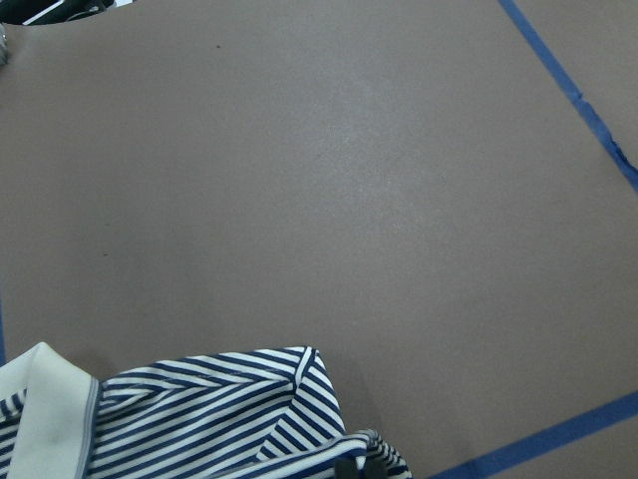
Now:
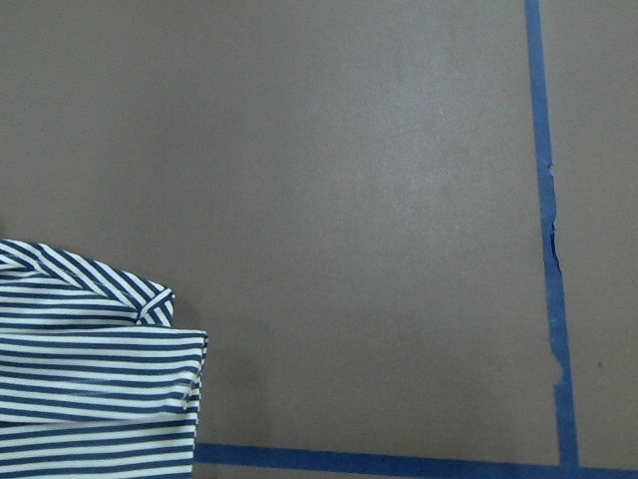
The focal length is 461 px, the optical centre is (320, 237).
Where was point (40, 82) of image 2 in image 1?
[80, 213]
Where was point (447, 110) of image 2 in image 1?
[467, 86]
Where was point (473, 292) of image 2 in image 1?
[581, 228]
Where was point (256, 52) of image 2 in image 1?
[273, 106]
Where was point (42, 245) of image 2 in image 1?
[162, 362]
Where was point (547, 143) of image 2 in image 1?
[567, 78]
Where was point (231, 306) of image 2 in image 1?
[374, 338]
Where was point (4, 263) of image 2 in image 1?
[132, 396]
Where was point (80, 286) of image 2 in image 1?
[219, 385]
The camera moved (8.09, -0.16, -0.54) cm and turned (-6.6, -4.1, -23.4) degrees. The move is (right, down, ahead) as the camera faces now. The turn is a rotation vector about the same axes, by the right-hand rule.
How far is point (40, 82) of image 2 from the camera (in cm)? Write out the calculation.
Match in image 1: (80, 213)
Lens distortion: small
With the camera's turn undone = (80, 213) rotated by (6.6, 4.1, 23.4) degrees = (154, 76)
Shift in x = 154 − 40 = 114 px
Pixels from centre = 154 − 320 = -166 px
Depth = (focal length × move right − pixels from centre × move ahead) ÷ shift = (461 × 8.09 − (-166) × (-0.54)) ÷ 114 = (3729.49 − 89.64) ÷ 114 = 3639.85 ÷ 114 = 31.9 cm
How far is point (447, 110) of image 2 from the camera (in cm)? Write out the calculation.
Match in image 1: (467, 86)
Lens distortion: small
With the camera's turn undone = (467, 86) rotated by (6.6, 4.1, 23.4) degrees = (573, 105)
Shift in x = 573 − 447 = 126 px
Pixels from centre = 573 − 320 = 253 px
Depth = (focal length × move right − pixels from centre × move ahead) ÷ shift = (461 × 8.09 − 253 × (-0.54)) ÷ 126 = (3729.49 − (-136.62)) ÷ 126 = 3866.11 ÷ 126 = 30.7 cm
